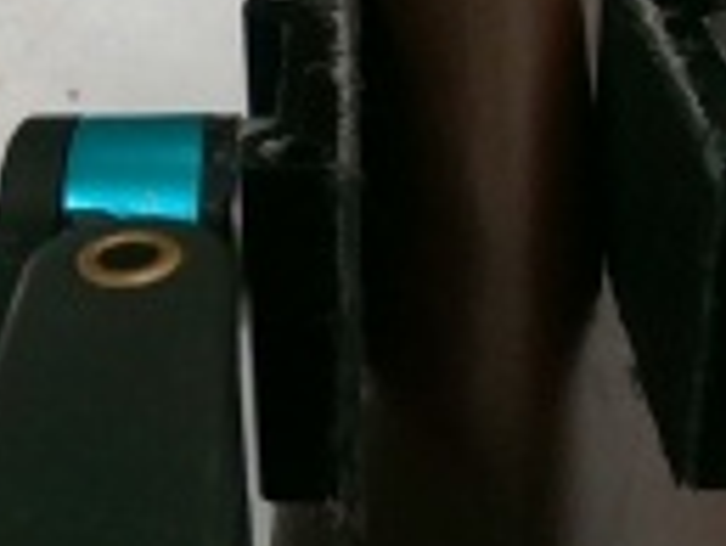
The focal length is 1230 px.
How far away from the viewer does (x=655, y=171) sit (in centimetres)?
9.0

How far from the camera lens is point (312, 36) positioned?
0.303ft

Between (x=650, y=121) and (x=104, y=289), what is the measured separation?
4.3 centimetres

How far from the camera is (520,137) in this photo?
0.096m

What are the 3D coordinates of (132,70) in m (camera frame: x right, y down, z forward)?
(-0.042, -0.037, 0.219)

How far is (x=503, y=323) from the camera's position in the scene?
0.096m

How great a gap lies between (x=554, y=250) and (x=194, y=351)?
0.127ft

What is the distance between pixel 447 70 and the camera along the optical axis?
96mm

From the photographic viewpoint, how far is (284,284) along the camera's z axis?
8.1 cm

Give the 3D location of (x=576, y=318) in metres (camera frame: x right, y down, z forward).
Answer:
(0.017, 0.003, 0.100)

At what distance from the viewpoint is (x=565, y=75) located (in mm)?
100

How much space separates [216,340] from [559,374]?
0.038m

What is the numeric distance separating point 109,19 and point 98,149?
0.460ft

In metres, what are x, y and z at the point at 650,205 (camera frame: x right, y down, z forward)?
(0.022, -0.005, 0.092)

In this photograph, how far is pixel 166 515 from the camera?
0.191ft

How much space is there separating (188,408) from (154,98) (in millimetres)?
159

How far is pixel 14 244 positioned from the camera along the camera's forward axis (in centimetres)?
8.7
